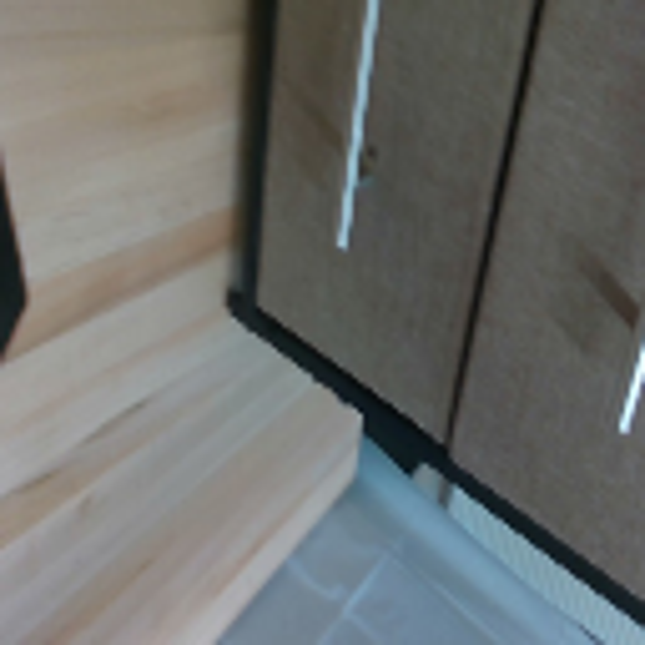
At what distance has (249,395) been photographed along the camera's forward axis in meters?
0.671

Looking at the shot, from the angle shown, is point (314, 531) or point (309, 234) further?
point (314, 531)

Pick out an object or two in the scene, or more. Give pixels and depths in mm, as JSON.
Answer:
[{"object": "silver bar handle", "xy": [355, 133], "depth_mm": 452}]

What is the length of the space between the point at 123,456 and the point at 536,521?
1.101 feet

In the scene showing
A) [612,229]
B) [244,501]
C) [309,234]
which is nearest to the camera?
[612,229]

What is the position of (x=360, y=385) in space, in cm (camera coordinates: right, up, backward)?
(3.0, -4.0, -51.2)

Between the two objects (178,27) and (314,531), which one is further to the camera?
(314,531)

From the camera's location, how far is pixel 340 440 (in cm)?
89.2

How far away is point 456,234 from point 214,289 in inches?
9.53

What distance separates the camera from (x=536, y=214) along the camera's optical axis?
1.298 feet

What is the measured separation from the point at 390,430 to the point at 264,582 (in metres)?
0.390

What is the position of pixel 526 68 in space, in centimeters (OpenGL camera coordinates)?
(12.4, 11.6, -38.3)

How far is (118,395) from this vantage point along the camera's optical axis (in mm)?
514

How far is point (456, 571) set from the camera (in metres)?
0.866

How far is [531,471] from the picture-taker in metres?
0.430

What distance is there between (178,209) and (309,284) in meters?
0.117

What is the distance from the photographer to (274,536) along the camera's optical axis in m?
0.806

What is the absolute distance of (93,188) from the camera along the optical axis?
441mm
